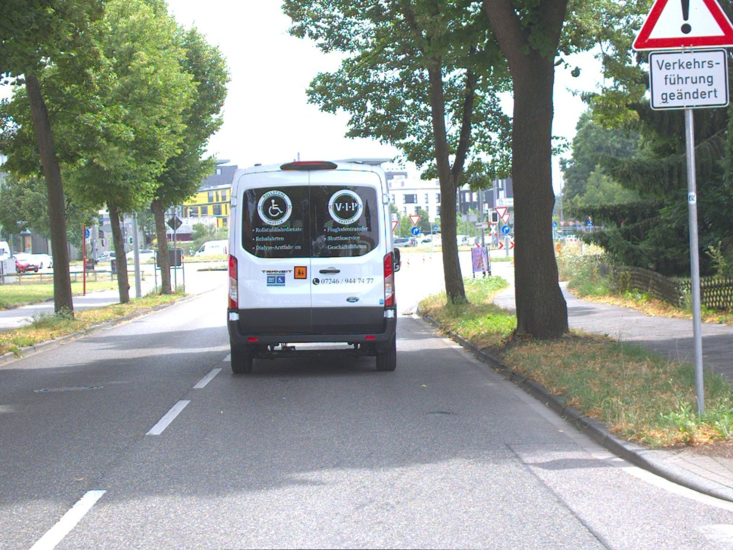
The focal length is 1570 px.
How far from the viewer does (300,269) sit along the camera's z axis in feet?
57.8

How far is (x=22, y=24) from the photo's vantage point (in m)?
27.6

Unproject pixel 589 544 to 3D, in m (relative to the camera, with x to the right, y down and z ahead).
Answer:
(1.14, 1.37, 8.05)

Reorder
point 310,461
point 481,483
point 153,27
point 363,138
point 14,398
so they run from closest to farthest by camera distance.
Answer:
point 481,483
point 310,461
point 14,398
point 363,138
point 153,27

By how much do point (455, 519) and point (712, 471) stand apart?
2.26m

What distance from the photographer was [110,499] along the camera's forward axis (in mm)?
9556

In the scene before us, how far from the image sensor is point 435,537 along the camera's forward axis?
8.30 m

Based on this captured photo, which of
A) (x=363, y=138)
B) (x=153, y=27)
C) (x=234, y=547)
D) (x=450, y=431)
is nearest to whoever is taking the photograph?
(x=234, y=547)

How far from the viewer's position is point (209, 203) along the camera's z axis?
181 feet

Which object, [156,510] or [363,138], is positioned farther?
[363,138]

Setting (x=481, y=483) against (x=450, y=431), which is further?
(x=450, y=431)

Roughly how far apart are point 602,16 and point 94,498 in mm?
23564

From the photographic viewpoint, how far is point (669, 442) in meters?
11.2

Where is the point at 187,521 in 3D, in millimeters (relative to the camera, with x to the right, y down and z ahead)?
(-1010, 1382, 8838)

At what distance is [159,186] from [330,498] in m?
35.5

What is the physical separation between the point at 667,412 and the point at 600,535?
4734 mm

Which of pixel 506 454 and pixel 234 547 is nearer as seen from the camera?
pixel 234 547

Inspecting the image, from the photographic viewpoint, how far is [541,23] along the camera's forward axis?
68.0ft

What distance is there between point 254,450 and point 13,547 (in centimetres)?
395

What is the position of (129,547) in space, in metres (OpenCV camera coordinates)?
(-1.21, 1.38, 8.00)

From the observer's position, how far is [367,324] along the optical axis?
17.6m

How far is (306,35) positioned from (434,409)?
19.8 meters

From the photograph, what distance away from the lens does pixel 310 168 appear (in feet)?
57.9
